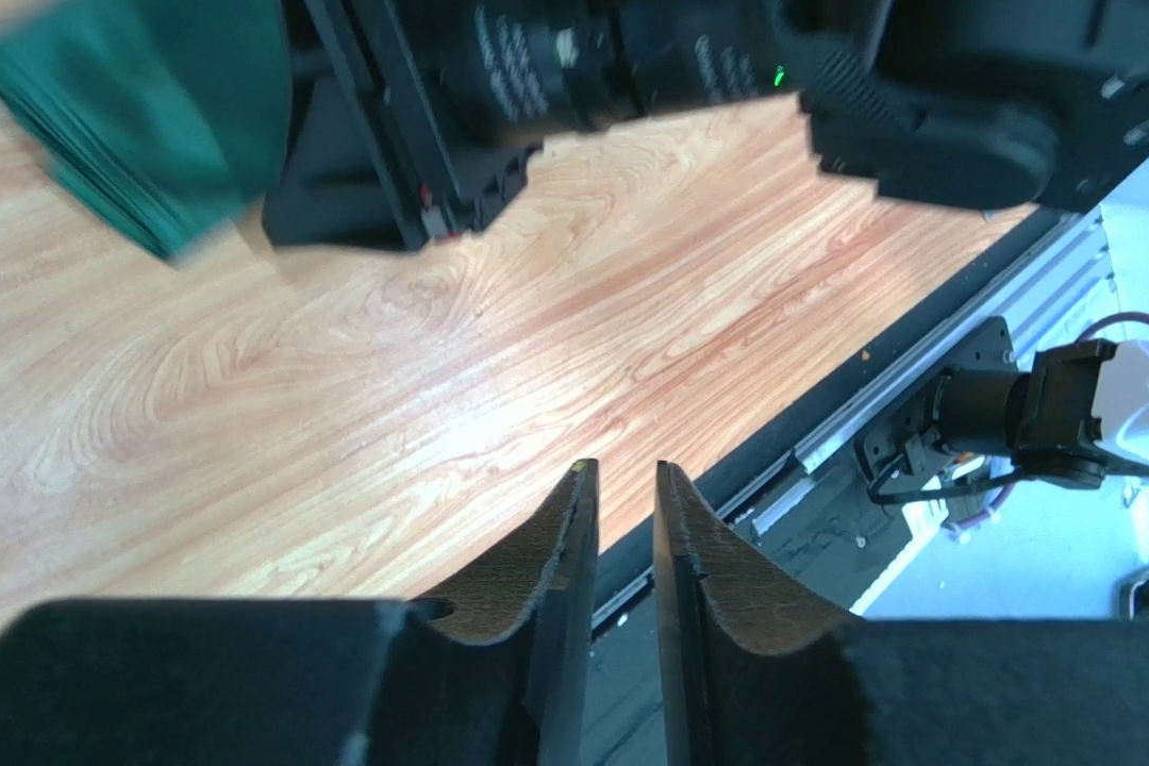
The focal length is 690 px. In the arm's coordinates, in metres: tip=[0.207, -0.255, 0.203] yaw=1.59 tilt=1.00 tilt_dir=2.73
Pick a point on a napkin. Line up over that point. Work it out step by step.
Napkin: pixel (133, 113)
Going straight down, the gripper lands at: (397, 427)
Error right in the image ≈ -0.099 m
Error up in the image ≈ 0.116 m
Image right, in the arm's axes = (cos(yaw), sin(yaw)) = (cos(1.59), sin(1.59)) = (-0.019, 1.000)
Image up, in the arm's axes = (-sin(yaw), cos(yaw)) = (-1.000, -0.019)
Move = error right × image right + error up × image up = -0.099 × (-0.019, 1.000) + 0.116 × (-1.000, -0.019) = (-0.114, -0.101) m
Target = tip + move = (0.207, -0.255) + (-0.114, -0.101) = (0.093, -0.356) m
Distance to move = √((-0.114)² + (-0.101)²) = 0.152 m
Lined up already (within 0.02 m)? 0.152 ≥ 0.02, so no
